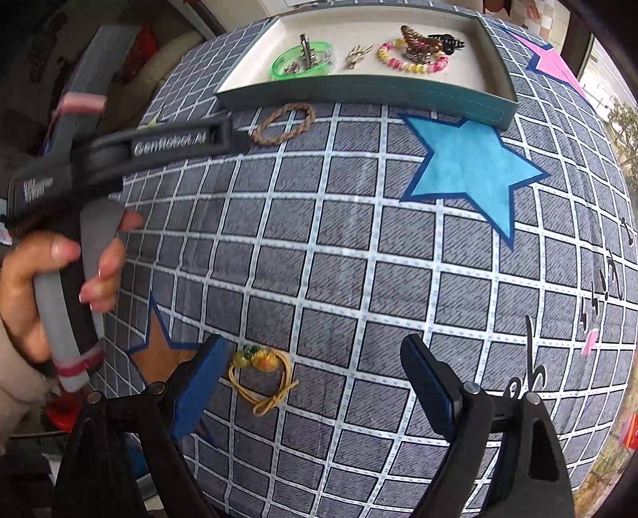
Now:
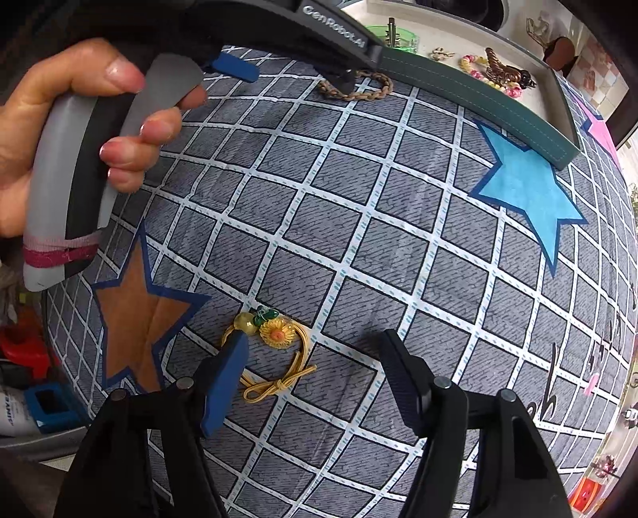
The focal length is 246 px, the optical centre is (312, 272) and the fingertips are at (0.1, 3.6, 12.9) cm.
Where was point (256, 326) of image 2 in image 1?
[248, 359]
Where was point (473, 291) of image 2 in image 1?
[418, 292]
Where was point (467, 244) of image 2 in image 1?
[406, 250]
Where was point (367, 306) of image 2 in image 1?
[325, 327]
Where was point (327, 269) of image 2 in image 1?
[288, 305]
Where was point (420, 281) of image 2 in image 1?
[366, 296]
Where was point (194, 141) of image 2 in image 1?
[170, 216]
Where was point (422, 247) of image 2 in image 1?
[361, 266]
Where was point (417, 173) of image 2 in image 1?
[347, 197]
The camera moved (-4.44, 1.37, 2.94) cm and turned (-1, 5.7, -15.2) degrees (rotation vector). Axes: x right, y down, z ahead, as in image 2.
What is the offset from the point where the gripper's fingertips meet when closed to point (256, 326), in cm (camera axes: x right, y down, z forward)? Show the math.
Same point in image 1: (248, 359)
Lens distortion: too large to triangulate
Depth by eye: about 12.9 cm
Right of the camera: about -3.1 cm
Down from the camera: about 3.0 cm
From the fingertips = (right, down, depth) - fingertips = (-3.1, 3.0, 12.9) - (0.1, 3.6, 12.9) = (-3.2, -0.6, 0.0) cm
Is that point where the fingertips would close? maybe
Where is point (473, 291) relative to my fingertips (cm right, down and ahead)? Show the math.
Same point in image 1: (418, 292)
Lens distortion: too large to triangulate
Depth by eye: about 11.5 cm
Right of the camera: about 8.9 cm
Down from the camera: about 1.1 cm
From the fingertips = (right, down, depth) - fingertips = (8.9, 1.1, 11.5) - (0.1, 3.6, 12.9) = (8.8, -2.5, -1.4) cm
Is that point where the fingertips would close? no
